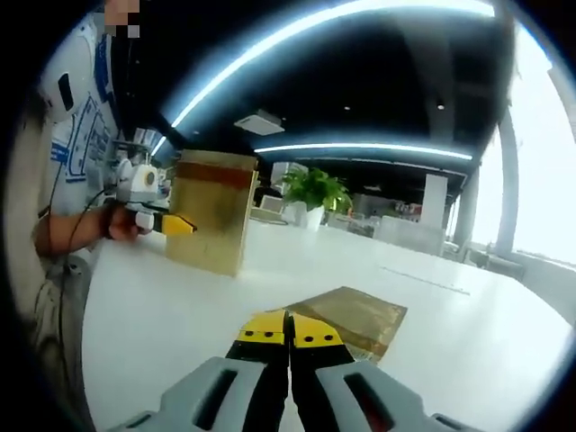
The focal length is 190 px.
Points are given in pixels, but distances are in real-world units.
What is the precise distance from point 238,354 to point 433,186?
5838mm

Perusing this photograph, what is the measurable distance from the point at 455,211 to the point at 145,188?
617.9cm

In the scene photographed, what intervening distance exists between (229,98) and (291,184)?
11.043 ft

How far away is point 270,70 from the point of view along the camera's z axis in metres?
2.21

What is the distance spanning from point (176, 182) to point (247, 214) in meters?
0.12

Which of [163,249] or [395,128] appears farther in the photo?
[395,128]

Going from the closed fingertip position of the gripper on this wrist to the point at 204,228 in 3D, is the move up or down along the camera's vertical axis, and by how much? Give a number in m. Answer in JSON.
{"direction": "up", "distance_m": 0.047}

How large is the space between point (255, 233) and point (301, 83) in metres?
2.95

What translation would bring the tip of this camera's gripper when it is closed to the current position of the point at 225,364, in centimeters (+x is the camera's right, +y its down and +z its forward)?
(-3.8, -0.1, -7.4)

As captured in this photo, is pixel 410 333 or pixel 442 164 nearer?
pixel 410 333

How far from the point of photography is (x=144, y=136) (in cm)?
369.1

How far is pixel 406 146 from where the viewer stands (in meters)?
3.41

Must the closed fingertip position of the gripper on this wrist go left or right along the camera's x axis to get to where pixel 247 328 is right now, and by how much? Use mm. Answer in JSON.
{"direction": "left", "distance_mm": 37}

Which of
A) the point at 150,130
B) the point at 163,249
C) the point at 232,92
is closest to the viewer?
the point at 163,249

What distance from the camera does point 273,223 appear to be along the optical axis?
2.949 ft

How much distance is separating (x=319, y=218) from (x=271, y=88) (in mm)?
2891

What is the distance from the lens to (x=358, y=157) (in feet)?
16.45

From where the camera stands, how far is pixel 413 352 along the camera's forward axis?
0.13 meters

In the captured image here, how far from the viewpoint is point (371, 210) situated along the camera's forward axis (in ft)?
19.59

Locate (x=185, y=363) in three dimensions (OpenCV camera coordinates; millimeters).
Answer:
(-76, 96, 86)

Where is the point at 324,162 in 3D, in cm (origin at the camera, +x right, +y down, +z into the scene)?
(87.0, -189.6, 582.0)

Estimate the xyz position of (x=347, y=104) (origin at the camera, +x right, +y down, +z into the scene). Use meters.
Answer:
(0.890, -2.058, 2.808)

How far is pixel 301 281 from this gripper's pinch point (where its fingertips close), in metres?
0.17

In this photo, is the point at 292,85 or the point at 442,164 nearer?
the point at 292,85

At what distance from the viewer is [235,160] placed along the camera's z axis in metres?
0.24

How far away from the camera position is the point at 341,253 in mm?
552

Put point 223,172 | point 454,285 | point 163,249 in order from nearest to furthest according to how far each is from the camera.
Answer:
point 223,172 < point 163,249 < point 454,285
